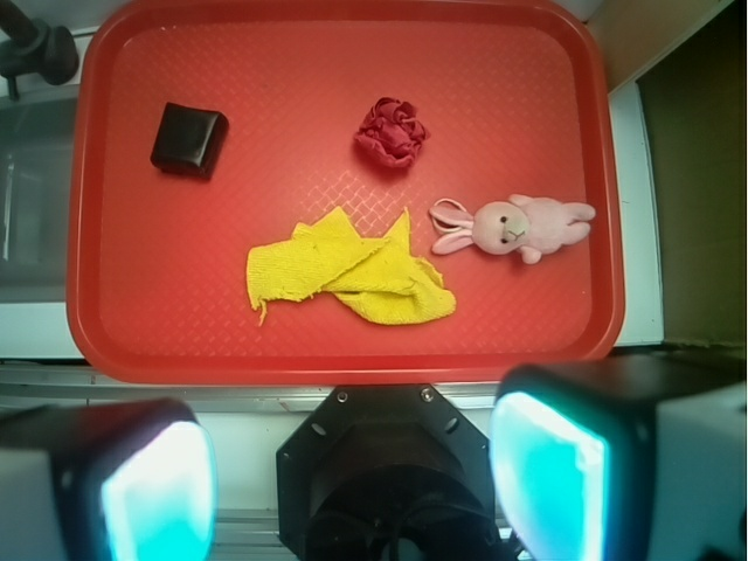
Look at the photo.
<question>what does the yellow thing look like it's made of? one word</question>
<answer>fabric</answer>
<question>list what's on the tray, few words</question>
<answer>black block, crumpled red thing, yellow cloth, pink toy rabbit</answer>
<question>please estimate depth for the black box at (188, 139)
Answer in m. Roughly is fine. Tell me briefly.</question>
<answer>0.26 meters from the camera.</answer>
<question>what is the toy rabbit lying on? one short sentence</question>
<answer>The rabbit is lying on the red tray.</answer>
